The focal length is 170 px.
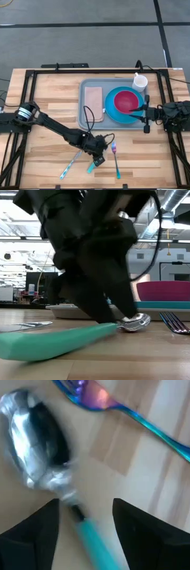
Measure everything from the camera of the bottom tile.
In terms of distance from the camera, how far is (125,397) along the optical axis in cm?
14.5

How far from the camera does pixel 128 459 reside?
14.4cm

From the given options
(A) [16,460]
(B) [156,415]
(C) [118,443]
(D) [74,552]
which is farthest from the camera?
(B) [156,415]

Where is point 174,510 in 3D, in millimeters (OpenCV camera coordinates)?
(74, 33, 172)

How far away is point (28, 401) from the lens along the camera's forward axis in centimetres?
9.3

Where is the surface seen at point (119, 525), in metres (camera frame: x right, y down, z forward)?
(0.013, 0.028, 0.096)

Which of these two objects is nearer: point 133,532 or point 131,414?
point 133,532

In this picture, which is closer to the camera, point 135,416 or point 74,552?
point 74,552

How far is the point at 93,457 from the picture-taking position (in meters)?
0.127

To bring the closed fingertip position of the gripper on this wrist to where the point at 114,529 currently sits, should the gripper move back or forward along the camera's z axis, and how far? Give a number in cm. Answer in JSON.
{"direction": "forward", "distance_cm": 2.5}

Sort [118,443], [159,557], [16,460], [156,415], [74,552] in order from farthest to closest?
[156,415] > [118,443] > [74,552] > [16,460] > [159,557]

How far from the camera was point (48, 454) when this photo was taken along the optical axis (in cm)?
9.8

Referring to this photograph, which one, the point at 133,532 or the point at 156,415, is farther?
the point at 156,415

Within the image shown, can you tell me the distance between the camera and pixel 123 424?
142 mm

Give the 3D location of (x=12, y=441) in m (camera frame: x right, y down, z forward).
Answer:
(-0.045, -0.019, 0.090)

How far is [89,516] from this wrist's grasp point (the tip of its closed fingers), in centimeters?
1.7

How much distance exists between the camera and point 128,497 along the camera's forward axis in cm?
14.3

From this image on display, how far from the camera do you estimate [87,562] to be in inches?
4.79

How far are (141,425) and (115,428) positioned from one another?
28mm

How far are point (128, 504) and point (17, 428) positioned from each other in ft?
0.246

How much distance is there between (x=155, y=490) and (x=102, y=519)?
6.0 centimetres

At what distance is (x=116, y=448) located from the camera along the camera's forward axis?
0.138m

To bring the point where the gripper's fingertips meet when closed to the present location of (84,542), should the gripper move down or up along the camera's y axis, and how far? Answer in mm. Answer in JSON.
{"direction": "down", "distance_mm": 28}

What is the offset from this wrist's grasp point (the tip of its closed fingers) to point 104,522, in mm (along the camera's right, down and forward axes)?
(11, 16, 20)

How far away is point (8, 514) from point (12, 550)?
0.219 ft

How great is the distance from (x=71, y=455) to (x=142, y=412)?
0.078 m

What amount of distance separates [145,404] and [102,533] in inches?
4.56
